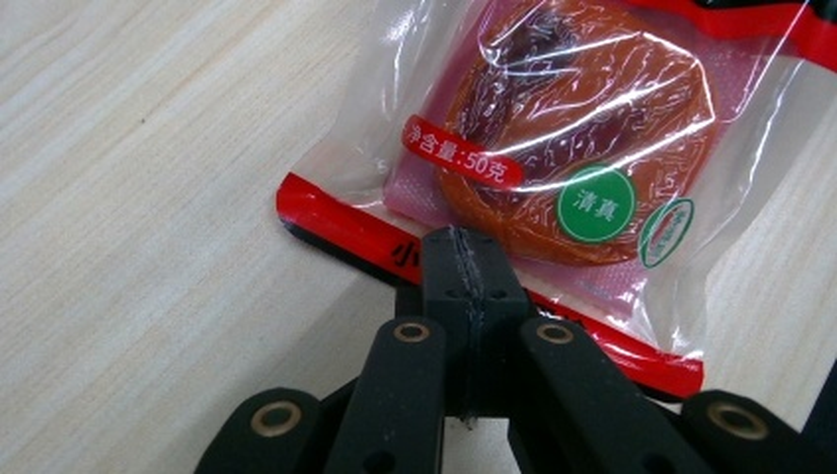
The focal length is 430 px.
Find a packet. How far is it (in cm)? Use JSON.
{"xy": [555, 123], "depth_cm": 10.0}
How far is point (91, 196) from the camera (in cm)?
11.4
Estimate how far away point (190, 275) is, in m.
0.110
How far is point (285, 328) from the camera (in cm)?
10.9
